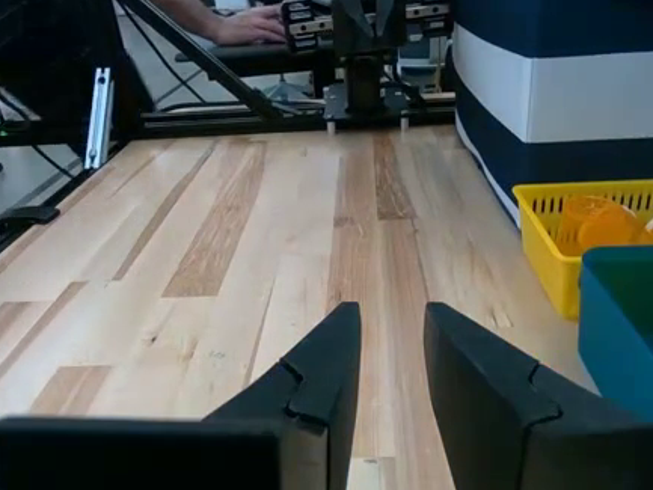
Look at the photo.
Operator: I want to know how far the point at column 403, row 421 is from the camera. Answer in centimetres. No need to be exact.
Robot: ~28 centimetres
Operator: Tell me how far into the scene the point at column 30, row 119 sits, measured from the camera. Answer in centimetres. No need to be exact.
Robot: ~79 centimetres
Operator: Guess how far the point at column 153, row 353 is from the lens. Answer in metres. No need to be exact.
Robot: ~0.34 metres
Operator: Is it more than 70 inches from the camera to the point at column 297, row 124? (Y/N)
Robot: N
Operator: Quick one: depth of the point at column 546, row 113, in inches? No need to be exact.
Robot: ~14 inches
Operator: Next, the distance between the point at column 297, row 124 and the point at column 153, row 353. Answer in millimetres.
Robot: ~474 millimetres
